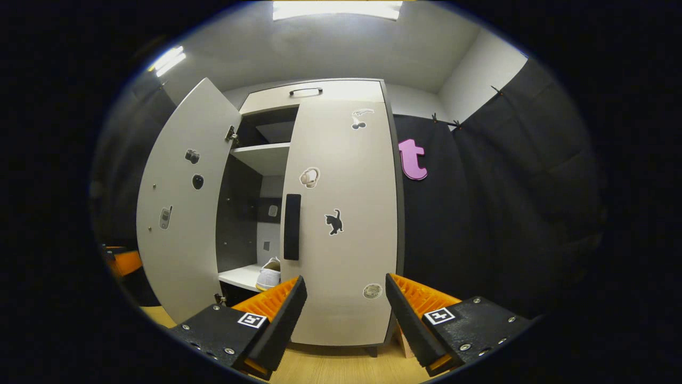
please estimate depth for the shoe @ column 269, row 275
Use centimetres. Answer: 36.5 centimetres, roughly.
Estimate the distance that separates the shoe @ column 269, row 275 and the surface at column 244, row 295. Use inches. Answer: Estimated: 11.0 inches.
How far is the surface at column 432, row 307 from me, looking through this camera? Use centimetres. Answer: The depth is 7.5 centimetres.
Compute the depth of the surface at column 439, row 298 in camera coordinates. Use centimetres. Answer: Depth: 8.1 centimetres.
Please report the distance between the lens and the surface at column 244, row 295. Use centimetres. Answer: Estimated at 45.3 centimetres.
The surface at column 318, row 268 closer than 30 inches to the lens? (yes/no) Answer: yes
